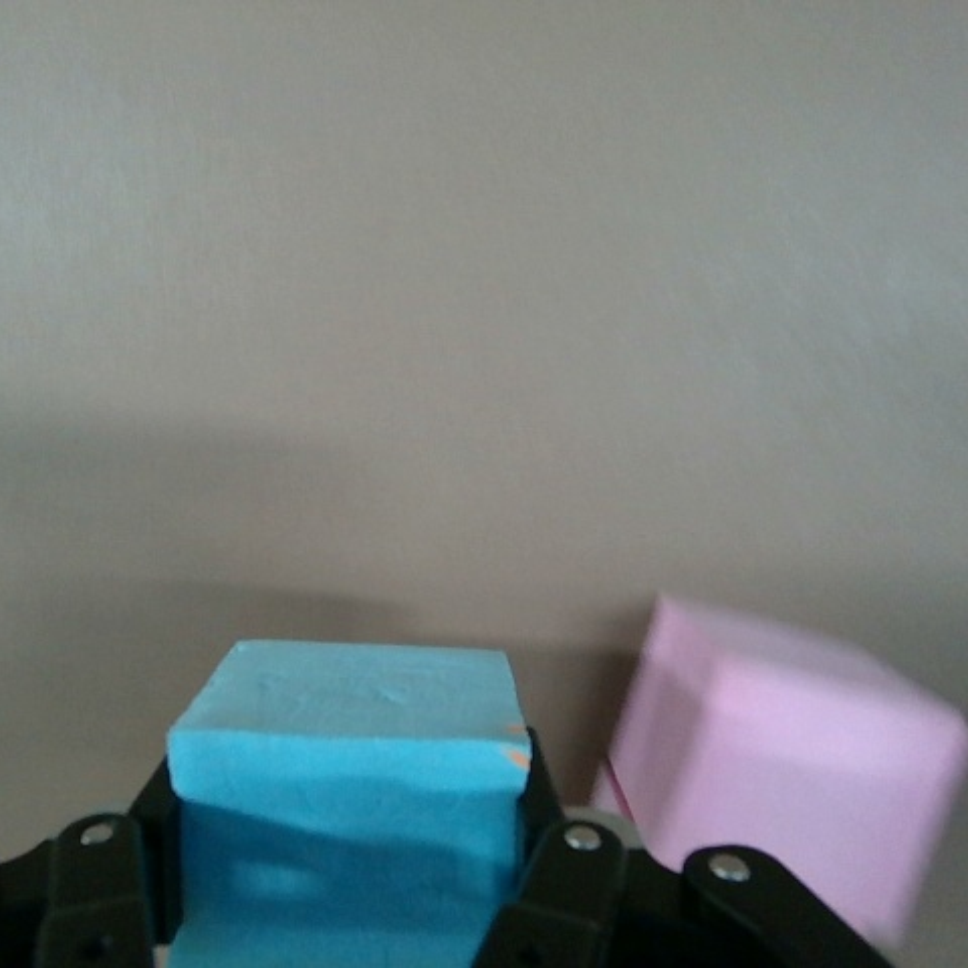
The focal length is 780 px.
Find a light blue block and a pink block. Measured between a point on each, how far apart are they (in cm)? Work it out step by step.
Light blue block: at (347, 777), depth ≈ 12.1 cm
Pink block: at (769, 737), depth ≈ 19.0 cm
Gap across the image ≈ 9.9 cm
Depth gap = 19.0 − 12.1 = 6.9 cm
Distance = √(gap across the image² + depth gap²) = √(9.9² + 6.9²) = 12.1 cm
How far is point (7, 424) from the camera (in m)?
0.258
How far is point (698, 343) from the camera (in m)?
0.237
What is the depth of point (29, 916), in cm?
10.3
